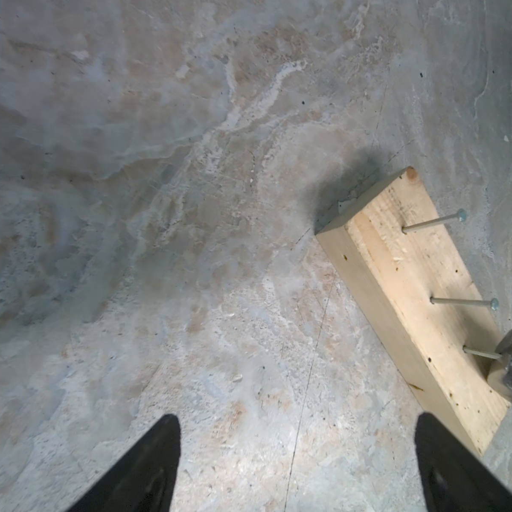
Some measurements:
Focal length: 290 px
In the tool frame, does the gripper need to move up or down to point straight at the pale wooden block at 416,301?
Down
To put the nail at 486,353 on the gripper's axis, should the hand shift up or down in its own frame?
Down
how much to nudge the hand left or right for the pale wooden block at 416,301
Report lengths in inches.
Right by 3.3 inches
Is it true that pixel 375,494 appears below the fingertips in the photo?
Yes
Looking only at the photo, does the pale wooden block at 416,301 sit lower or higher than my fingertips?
Higher
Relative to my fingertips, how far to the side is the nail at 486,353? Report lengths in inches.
Right by 5.6 inches
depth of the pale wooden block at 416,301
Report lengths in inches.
About 8.0 inches
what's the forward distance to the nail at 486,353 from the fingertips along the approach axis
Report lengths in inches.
About 3.9 inches
